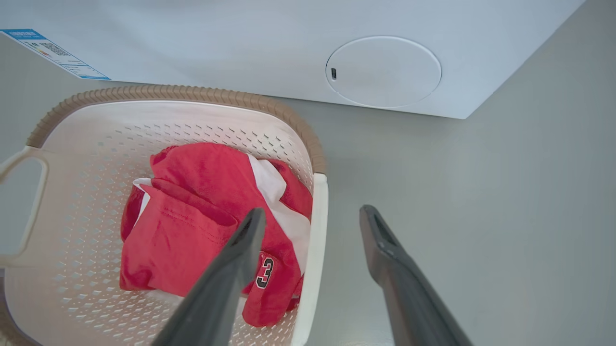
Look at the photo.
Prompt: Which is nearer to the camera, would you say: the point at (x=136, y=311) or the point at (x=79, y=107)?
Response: The point at (x=79, y=107) is in front.

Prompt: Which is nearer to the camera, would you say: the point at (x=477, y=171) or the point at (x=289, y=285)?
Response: The point at (x=289, y=285) is in front.

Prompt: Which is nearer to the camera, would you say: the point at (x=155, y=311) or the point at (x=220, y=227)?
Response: The point at (x=220, y=227) is in front.

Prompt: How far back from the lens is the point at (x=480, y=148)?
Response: Estimated at 28.5 cm.

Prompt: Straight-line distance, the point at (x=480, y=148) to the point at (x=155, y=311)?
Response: My estimate is 43.4 cm.

